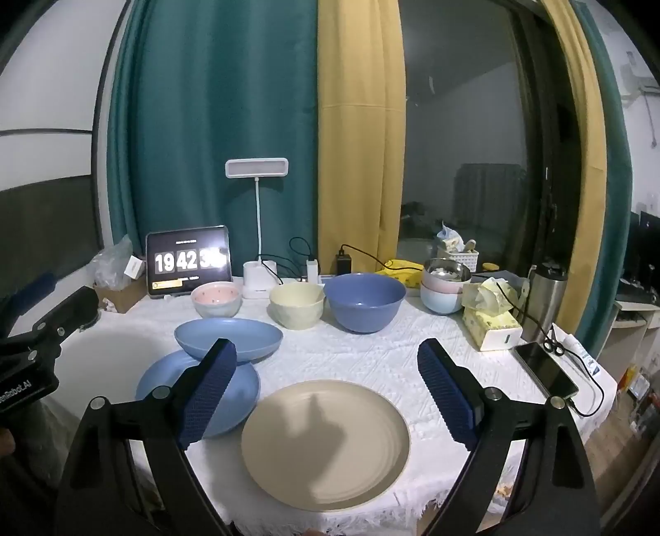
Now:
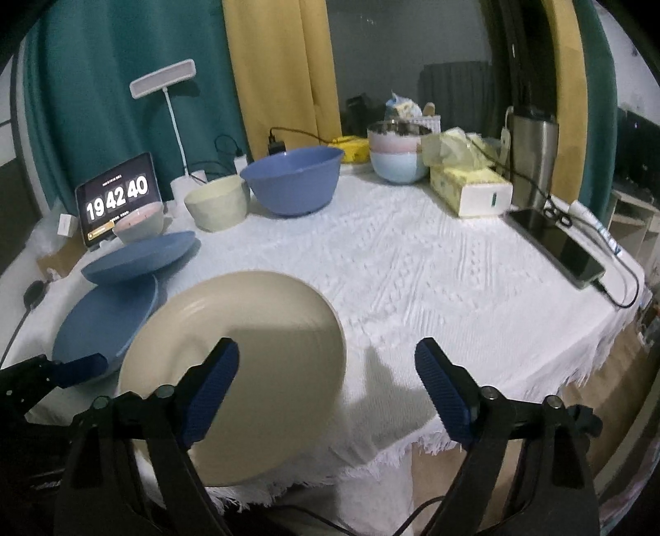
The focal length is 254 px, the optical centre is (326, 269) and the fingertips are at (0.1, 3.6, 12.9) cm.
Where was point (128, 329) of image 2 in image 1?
[237, 406]
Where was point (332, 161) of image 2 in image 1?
[399, 302]
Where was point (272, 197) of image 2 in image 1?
[345, 315]
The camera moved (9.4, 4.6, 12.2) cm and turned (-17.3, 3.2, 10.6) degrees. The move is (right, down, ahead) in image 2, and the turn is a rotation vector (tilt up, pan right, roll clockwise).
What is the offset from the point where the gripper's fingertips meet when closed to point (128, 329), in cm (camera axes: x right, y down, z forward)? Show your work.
Same point in image 1: (237, 406)
Lens distortion: too large to triangulate
Depth by eye ≈ 21.9 cm
Right of the camera ≈ -22.6 cm
Down from the camera ≈ 6.9 cm
From the fingertips = (right, down, depth) - fingertips = (-22.6, 6.9, 21.9) - (0.1, 3.6, 12.9) = (-22.7, 3.3, 9.0) cm
Would closing now pinch that exact spot? no
